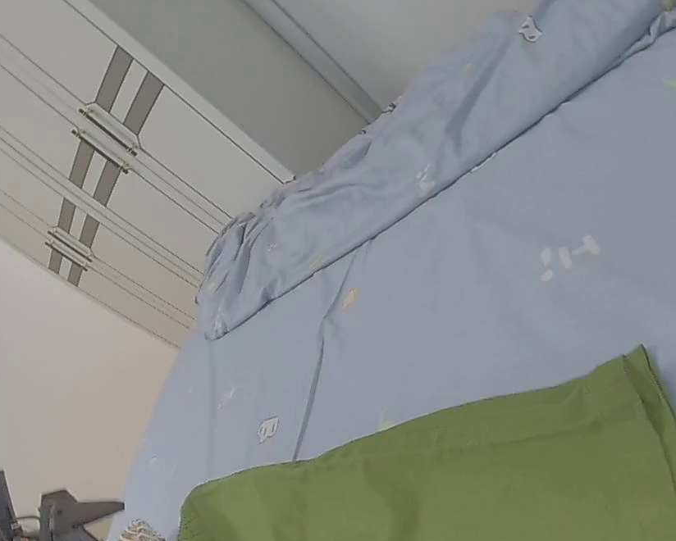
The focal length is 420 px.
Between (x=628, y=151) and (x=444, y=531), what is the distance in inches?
13.20

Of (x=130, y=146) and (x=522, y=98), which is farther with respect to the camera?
(x=130, y=146)

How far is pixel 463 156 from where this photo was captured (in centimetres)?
51.2

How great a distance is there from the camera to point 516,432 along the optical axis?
21.6 centimetres

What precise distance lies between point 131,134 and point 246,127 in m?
0.417

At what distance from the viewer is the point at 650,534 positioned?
0.415ft

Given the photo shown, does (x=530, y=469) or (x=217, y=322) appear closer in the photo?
(x=530, y=469)

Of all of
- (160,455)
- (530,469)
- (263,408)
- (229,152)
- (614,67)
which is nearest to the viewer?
(530,469)

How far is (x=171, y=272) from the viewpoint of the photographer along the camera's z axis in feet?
6.341

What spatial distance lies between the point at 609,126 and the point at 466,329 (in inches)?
9.65

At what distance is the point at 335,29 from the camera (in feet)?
4.908

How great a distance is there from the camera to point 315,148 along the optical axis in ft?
4.751

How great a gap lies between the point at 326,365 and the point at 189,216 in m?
1.296

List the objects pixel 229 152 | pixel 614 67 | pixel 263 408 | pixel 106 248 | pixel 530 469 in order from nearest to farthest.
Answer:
pixel 530 469 < pixel 614 67 < pixel 263 408 < pixel 229 152 < pixel 106 248

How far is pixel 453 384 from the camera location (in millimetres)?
300

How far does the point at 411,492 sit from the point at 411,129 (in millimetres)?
503

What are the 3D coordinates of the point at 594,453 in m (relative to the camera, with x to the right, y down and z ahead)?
(0.126, 0.091, 0.172)

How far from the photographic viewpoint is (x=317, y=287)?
66.7 centimetres

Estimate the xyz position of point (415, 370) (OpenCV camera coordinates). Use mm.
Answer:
(63, 84, 349)

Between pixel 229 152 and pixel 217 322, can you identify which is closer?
pixel 217 322

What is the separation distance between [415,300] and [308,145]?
1118mm

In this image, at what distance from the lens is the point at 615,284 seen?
0.767 feet

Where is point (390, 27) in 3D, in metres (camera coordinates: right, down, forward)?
(0.135, -0.851, 1.432)
